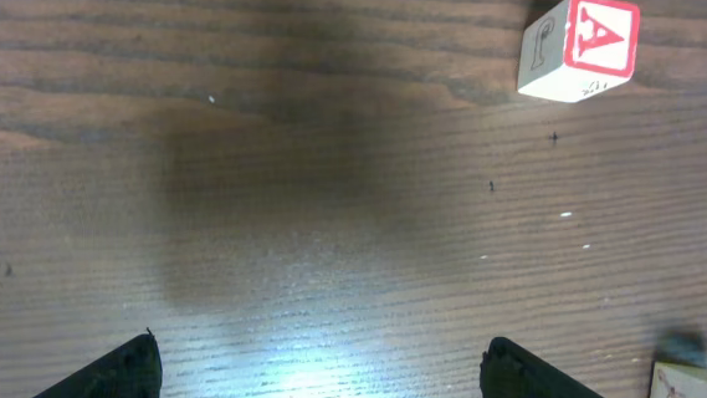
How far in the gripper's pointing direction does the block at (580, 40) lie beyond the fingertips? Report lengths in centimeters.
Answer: 9.6 centimeters
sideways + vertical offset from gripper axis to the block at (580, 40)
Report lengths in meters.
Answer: Right 0.099 meters / up 0.065 meters
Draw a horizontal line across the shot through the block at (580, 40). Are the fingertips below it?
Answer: Yes
